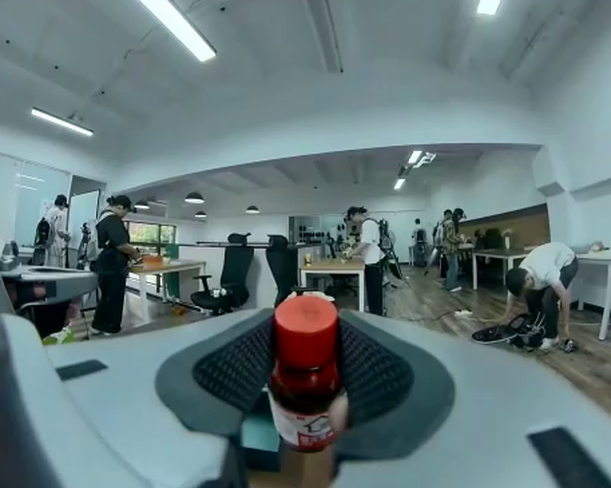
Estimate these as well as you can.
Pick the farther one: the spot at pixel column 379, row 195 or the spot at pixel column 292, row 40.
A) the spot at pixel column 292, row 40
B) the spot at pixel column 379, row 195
B)
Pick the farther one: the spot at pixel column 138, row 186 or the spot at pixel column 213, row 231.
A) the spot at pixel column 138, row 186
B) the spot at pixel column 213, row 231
B)
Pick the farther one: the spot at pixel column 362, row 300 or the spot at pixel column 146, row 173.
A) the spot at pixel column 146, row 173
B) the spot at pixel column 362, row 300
A)
